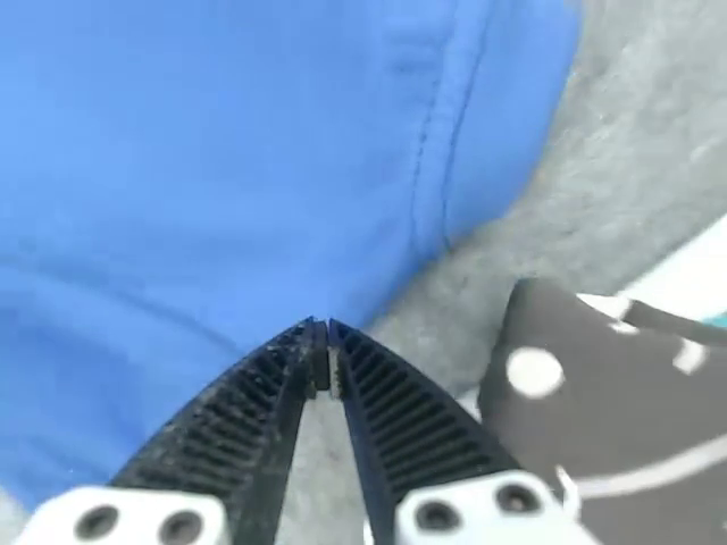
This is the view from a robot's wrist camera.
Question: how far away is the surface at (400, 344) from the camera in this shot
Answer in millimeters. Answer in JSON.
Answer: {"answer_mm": 163}

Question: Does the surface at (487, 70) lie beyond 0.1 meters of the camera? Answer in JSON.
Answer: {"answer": true}

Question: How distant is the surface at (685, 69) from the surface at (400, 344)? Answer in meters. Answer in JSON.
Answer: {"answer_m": 0.110}

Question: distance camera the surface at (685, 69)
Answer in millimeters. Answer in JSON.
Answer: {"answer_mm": 137}

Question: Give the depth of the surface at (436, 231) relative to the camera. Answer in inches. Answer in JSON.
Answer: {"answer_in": 5.9}

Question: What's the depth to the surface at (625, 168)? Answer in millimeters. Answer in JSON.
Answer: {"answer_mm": 146}

